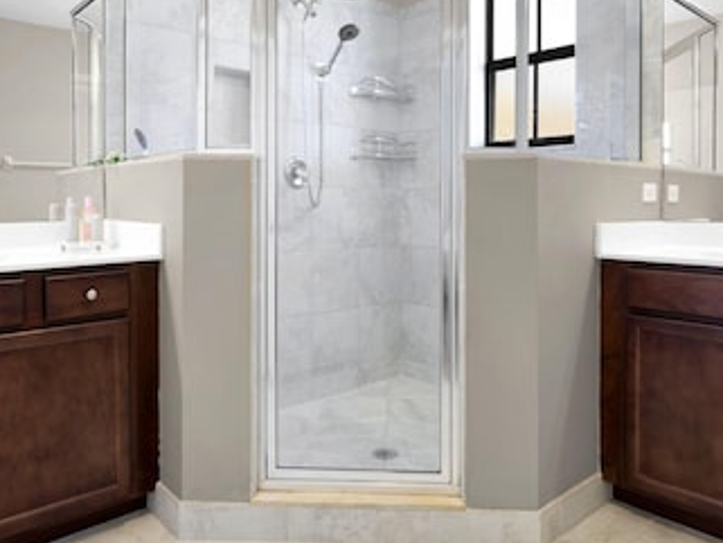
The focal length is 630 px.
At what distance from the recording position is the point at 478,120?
6.82 feet

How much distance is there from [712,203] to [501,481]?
1383 mm

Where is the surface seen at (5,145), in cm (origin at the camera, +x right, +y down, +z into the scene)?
(-136, -49, 237)

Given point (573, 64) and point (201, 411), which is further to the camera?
point (573, 64)

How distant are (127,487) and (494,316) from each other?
4.40ft

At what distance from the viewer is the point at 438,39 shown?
2093mm

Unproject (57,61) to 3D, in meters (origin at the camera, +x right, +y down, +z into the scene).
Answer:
(-1.21, -0.84, 2.43)

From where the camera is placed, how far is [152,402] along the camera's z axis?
2.20 m

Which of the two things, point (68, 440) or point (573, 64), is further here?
point (573, 64)

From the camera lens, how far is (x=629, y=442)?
7.42ft

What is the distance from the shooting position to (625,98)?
270 cm

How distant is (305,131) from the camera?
222cm

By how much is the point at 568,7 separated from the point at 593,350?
1.35m

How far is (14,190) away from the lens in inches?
94.5

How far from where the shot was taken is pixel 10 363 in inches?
74.3

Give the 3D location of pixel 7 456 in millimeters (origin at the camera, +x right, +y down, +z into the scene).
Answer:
(-1038, 533, 1907)

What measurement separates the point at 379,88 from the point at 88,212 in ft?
3.95

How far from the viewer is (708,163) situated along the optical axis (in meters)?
2.49

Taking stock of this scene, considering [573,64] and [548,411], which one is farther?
[573,64]

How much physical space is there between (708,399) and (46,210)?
8.12 ft

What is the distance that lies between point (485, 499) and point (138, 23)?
228cm
